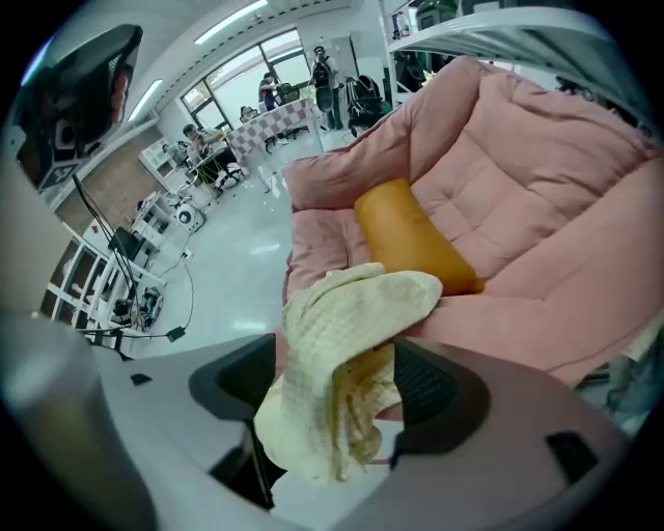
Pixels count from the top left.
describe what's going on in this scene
a gripper is holding a pale yellow cloth in front of a pink padded sofa with a mustard-colored pillow on it. behind that is a bright room with a shiny floor, a table with a checkered cover and a few people near the windows. there's also white shelving and some loose cables off to the left.
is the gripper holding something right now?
yes, it has a piece of fabric between its jaws.
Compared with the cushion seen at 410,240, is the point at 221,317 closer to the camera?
no
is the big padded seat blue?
no, it's pink.
